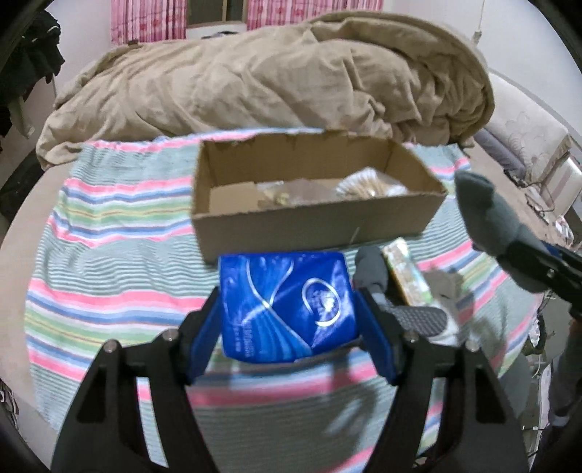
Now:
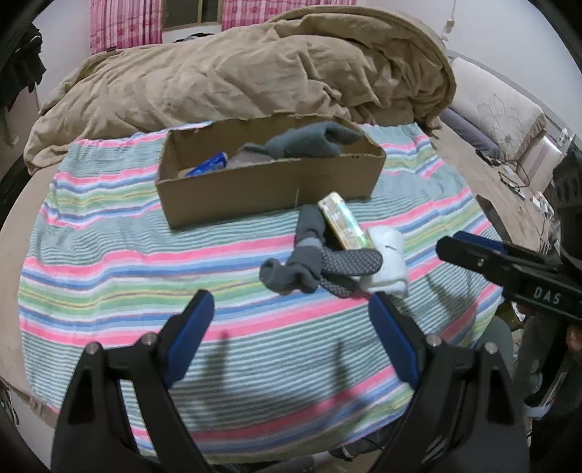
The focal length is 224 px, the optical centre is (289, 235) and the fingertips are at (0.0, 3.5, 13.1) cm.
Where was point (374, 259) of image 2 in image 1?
[439, 320]
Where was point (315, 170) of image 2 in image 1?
[377, 209]
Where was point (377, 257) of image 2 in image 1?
[443, 318]
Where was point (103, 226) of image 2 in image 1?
[122, 252]
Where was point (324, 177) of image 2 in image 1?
[385, 216]
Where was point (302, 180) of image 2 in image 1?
[362, 218]
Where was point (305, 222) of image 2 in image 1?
[371, 275]
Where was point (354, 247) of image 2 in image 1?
[417, 303]
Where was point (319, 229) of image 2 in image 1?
[383, 282]
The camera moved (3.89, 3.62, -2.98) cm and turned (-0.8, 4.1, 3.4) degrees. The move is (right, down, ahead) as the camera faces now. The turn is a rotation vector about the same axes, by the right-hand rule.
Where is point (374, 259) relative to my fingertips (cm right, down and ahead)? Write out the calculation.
Same point in image 1: (439, 320)
Lens distortion: too large to triangulate
Depth ≈ 17.3 cm
Right of the camera ≈ 6.9 cm
Down from the camera ≈ 2.0 cm
Offset = (right, down, depth) − fingertips = (6.9, 2.0, 17.3) − (0.0, 3.5, 13.1) = (6.9, -1.5, 4.2) cm
Would the fingertips close on that exact spot? no
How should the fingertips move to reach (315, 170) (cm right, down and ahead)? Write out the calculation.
Same point in image 1: (377, 209)
Lens distortion: too large to triangulate
Depth ≈ 21.8 cm
Right of the camera ≈ 2.6 cm
Down from the camera ≈ -6.6 cm
Offset = (right, down, depth) − fingertips = (2.6, -6.6, 21.8) − (0.0, 3.5, 13.1) = (2.6, -10.1, 8.7) cm
Would the fingertips close on that exact spot? no
